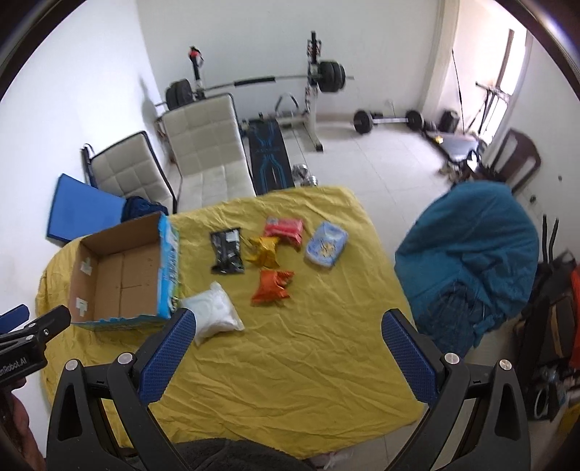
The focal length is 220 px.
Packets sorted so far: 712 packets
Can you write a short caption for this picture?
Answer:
Colourful packets and an open box laid out on a yellow sheet in a room with gym equipment.
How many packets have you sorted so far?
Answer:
712 packets
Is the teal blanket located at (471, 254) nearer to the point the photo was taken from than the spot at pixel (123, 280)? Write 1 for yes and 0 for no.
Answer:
0
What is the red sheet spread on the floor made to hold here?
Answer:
The sheet is yellow, not red; packets and a box are on it.
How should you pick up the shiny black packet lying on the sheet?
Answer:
Pinch it gently by an edge so you don't crush what's inside.
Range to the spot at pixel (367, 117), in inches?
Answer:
72.3 inches.
